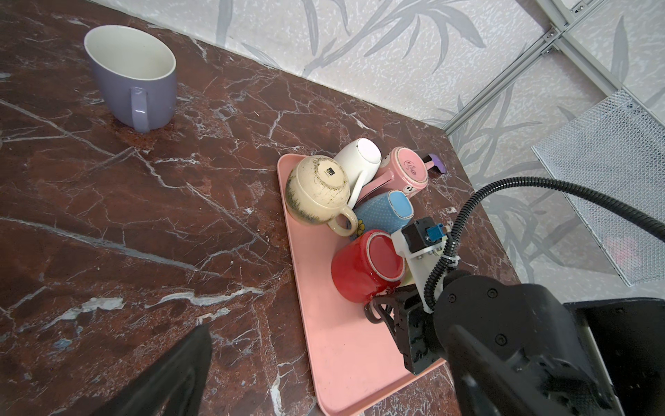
If I put my fingers on the left side of the handle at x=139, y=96, from the camera's view, are they between the handle and the red mug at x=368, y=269? Return JSON. Answer: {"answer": "no"}
Is it true or false that the handle lies on the side of the red mug opposite the right? Return JSON. Answer: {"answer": "true"}
